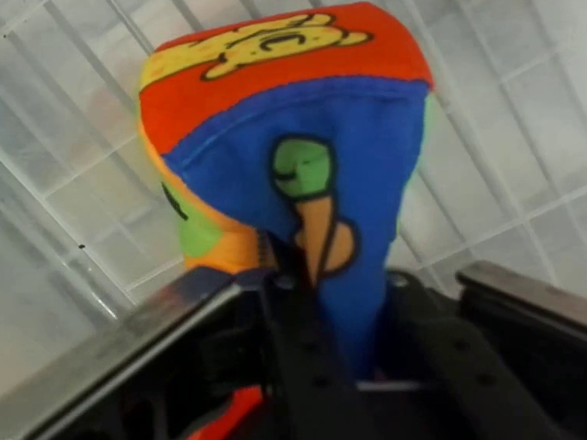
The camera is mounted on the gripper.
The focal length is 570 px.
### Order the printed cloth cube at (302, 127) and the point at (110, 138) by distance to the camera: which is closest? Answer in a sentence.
Of the two, the printed cloth cube at (302, 127) and the point at (110, 138), the one nearest the camera is the printed cloth cube at (302, 127).

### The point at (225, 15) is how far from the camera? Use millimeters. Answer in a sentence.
The scene depth at the point at (225, 15) is 198 mm.

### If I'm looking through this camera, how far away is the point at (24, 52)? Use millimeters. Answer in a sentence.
The point at (24, 52) appears at a camera distance of 200 mm.

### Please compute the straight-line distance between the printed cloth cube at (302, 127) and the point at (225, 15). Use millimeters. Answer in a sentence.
From the printed cloth cube at (302, 127) to the point at (225, 15) it is 94 mm.

